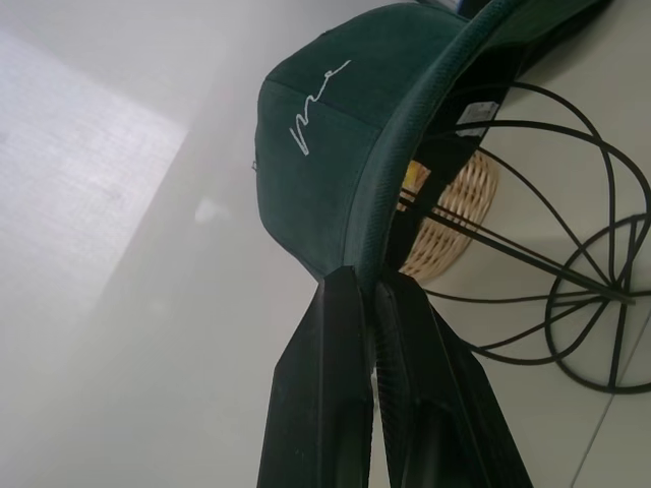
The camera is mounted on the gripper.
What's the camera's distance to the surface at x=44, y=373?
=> Around 52.3cm
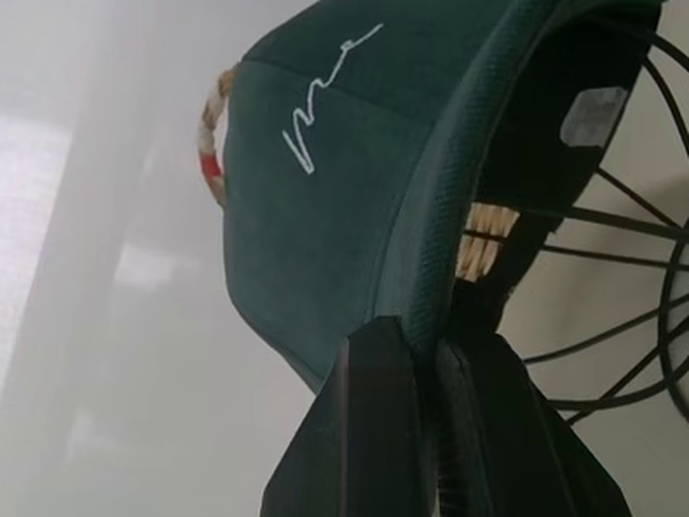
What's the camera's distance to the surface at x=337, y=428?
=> Around 7.1cm
